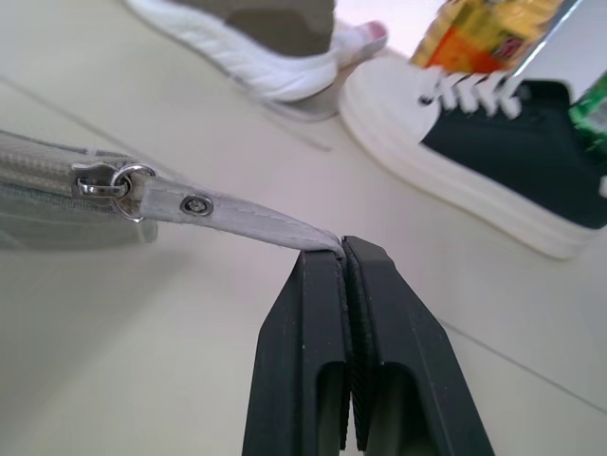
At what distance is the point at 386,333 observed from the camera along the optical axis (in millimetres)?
62

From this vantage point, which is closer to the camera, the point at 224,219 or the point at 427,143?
the point at 224,219

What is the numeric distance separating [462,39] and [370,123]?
148 mm

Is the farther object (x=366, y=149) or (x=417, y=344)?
(x=366, y=149)

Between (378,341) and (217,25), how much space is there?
31.7 cm

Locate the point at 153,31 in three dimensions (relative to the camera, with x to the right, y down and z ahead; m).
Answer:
(-0.137, -0.183, 0.347)

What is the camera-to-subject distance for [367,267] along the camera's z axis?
75mm

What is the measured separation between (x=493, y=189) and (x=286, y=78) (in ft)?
0.65

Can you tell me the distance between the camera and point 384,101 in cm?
31.3

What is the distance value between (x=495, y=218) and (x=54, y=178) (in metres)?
0.34

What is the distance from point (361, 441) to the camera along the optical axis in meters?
0.07

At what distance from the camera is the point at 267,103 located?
331 mm

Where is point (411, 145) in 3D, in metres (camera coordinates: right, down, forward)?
(0.093, -0.068, 0.311)

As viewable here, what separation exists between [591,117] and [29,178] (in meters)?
0.35

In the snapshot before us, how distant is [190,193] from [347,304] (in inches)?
1.61

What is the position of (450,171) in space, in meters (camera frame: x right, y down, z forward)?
(0.127, -0.047, 0.313)

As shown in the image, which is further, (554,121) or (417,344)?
(554,121)

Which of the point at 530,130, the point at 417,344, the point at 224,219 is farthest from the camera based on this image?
the point at 530,130

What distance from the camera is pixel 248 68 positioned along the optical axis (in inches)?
12.16

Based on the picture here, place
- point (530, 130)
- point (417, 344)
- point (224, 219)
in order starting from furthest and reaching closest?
point (530, 130), point (224, 219), point (417, 344)

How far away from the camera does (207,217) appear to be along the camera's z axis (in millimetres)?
83

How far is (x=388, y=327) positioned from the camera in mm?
63

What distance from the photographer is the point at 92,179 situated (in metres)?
0.08
